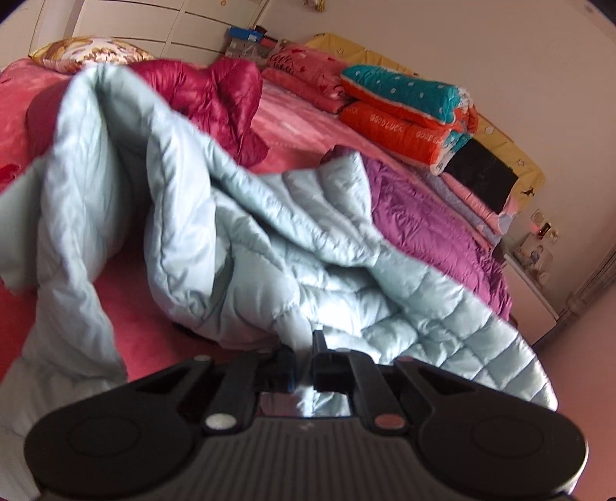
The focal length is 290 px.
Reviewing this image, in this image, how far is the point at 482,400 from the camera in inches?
2.45

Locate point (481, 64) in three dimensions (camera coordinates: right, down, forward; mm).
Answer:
(1131, -1324, 1236)

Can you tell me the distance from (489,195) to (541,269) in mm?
741

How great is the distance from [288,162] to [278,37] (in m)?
2.252

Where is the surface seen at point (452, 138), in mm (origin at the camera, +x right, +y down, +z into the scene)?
(718, -640, 1183)

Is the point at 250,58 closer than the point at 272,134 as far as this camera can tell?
No

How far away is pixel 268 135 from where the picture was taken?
624mm

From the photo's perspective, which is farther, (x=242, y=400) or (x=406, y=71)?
(x=406, y=71)

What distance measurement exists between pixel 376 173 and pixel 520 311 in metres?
1.287

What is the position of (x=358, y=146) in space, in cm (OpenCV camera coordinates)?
(20.7, -49.5, 107.8)

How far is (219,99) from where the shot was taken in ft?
1.056

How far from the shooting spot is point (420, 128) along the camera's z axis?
3.736 feet

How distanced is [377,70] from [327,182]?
131.2cm

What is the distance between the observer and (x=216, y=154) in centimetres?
18.1

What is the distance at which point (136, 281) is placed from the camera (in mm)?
206

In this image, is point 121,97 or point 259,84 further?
point 259,84

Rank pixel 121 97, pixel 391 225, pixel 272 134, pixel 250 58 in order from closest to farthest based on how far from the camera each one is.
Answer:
pixel 121 97
pixel 391 225
pixel 272 134
pixel 250 58

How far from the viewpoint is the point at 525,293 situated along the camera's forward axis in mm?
1184

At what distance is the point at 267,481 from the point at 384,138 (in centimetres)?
143.8

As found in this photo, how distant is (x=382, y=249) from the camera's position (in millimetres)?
260

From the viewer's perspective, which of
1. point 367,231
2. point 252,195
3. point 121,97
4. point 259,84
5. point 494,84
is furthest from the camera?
point 494,84

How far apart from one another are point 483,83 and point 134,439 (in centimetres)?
209.8

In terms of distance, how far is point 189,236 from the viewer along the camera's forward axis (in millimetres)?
149
